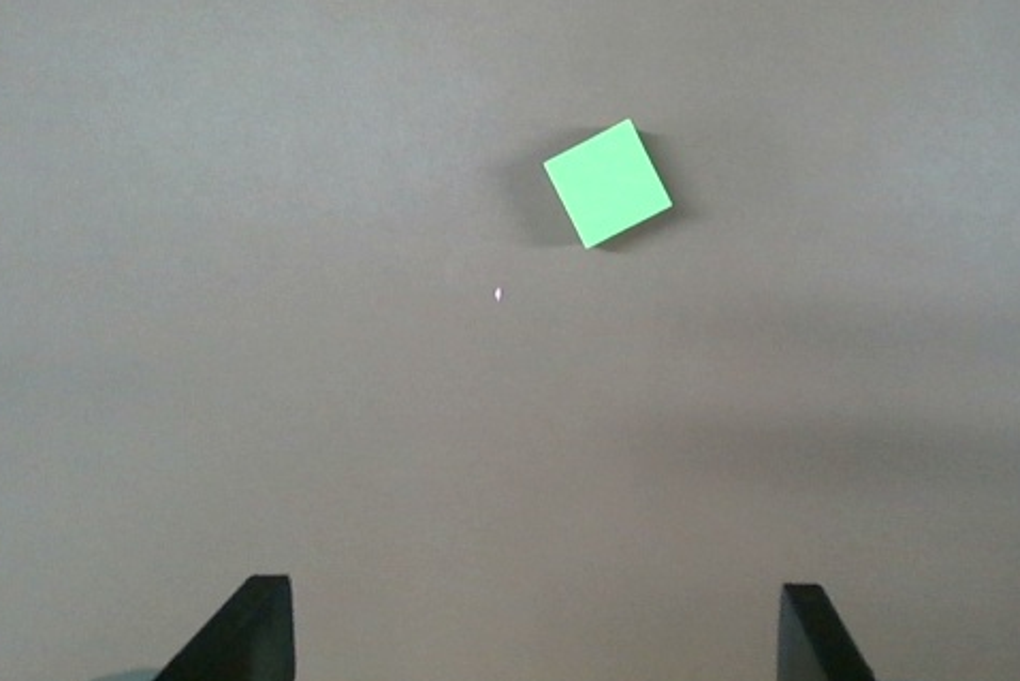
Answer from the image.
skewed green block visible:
yes
